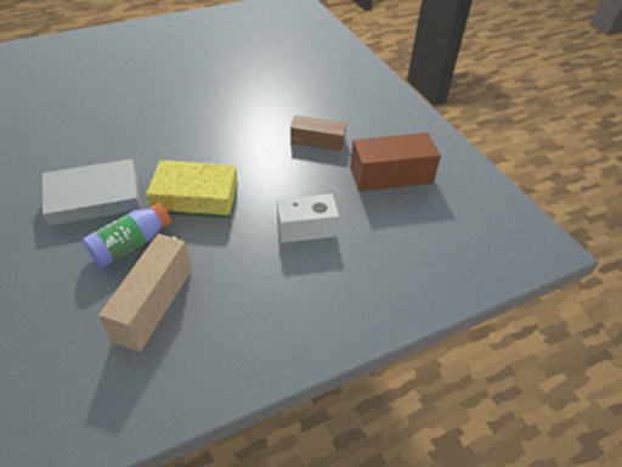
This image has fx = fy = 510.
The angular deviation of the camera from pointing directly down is 42 deg.
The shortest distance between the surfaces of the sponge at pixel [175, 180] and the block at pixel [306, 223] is 64 mm.
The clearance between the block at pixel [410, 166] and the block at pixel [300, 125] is 41 mm.
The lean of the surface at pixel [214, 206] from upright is 1 deg.
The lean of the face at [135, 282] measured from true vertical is 90 deg.
